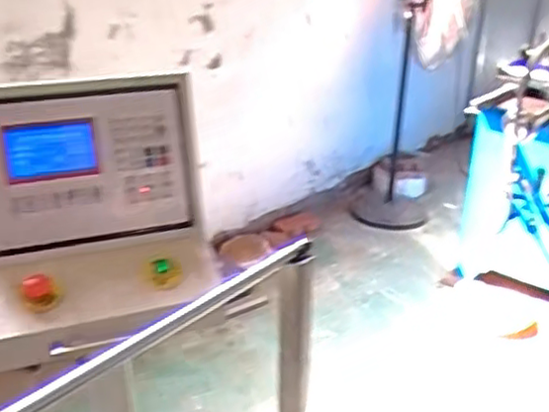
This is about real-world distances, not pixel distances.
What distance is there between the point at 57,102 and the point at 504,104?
1616 mm

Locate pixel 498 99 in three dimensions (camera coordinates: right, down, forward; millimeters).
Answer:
(752, -358, 2273)

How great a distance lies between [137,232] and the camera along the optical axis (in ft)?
3.417

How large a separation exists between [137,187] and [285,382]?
1.269 ft

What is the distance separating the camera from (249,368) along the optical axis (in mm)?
2238

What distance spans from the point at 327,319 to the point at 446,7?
4.291 feet

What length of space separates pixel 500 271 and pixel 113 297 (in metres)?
1.959

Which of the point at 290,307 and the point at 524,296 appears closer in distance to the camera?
the point at 290,307

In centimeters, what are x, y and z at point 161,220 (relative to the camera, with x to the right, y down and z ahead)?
(-17.7, 2.3, 105.0)

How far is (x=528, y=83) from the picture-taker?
2.168 metres

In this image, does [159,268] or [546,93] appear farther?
[546,93]

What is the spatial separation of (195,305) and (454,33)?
7.214 ft

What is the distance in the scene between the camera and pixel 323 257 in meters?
2.816

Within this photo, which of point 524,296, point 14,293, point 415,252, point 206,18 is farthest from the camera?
point 415,252

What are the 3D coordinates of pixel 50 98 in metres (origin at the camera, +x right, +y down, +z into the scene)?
(-0.309, -0.148, 0.923)

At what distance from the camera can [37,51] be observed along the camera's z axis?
175.3cm

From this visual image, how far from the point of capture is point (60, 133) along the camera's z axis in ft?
3.063

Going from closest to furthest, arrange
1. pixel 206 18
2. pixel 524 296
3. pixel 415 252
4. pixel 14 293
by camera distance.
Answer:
1. pixel 14 293
2. pixel 206 18
3. pixel 524 296
4. pixel 415 252

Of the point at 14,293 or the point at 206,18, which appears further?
the point at 206,18

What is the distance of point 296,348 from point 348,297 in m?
1.602

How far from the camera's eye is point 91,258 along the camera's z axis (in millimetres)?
1018

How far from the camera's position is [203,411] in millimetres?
2093

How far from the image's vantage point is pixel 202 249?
1.062 meters
